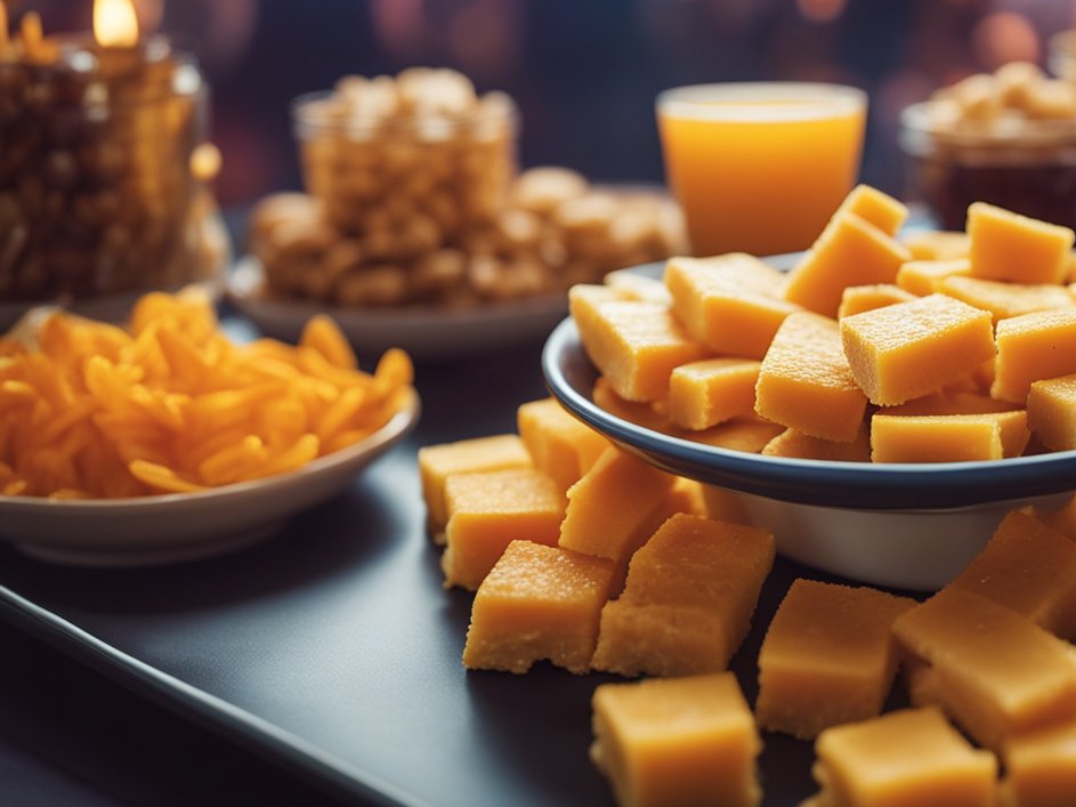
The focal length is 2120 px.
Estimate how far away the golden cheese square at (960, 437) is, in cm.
48.5
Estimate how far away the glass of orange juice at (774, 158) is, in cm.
73.0
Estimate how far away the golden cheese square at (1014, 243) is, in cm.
53.9
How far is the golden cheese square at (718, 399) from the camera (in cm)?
51.2
